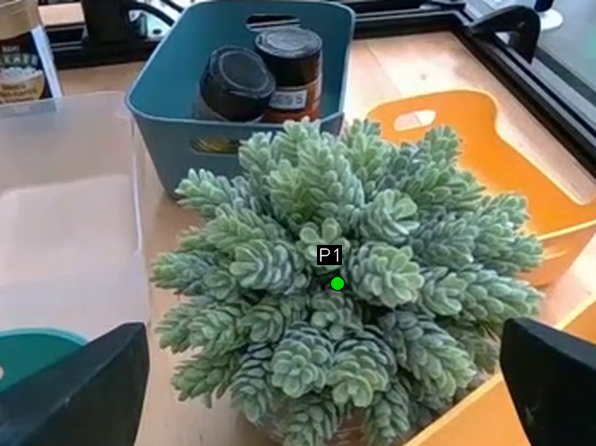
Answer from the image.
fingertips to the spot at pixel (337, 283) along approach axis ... 85 millimeters.
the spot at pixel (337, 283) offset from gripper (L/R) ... 15 millimeters to the right.
